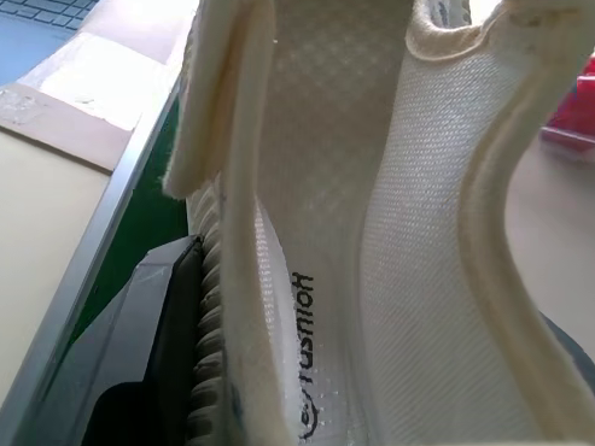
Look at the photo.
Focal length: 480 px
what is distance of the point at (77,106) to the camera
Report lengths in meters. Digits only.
0.206

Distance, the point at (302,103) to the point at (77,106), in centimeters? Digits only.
13.0

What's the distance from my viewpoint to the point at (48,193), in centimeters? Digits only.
18.3

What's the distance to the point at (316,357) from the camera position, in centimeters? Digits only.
10.4

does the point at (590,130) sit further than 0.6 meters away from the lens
no

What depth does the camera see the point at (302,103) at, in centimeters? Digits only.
12.4

